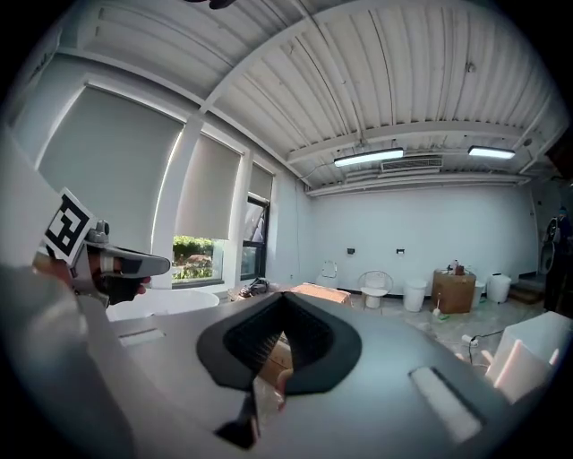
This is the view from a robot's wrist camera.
How far does point (367,140) lie from the point of view of this shot? Answer in cm. Its depth is about 163 cm.
Tell me: point (333,162) or point (339,122), which is nearer the camera? Point (339,122), by the look of it.
Could you estimate how far point (304,252) is from the camera? Answer in cm. 343 cm from the camera.
